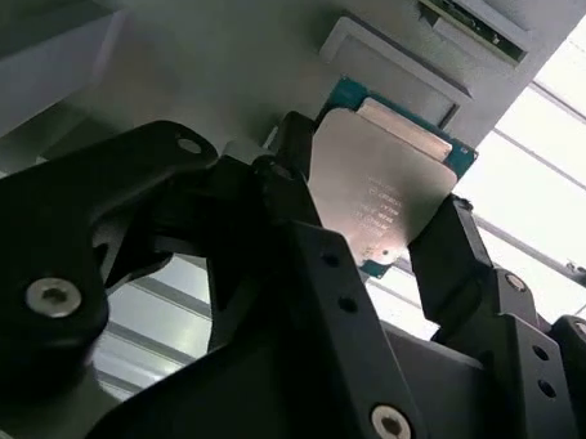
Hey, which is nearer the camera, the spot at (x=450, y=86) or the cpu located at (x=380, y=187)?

cpu located at (x=380, y=187)

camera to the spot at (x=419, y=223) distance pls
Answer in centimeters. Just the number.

14.7

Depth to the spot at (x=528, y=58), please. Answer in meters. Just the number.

0.177

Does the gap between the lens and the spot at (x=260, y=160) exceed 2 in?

yes

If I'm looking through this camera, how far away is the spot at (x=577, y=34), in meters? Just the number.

0.178

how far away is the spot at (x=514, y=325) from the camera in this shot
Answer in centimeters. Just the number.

9.4

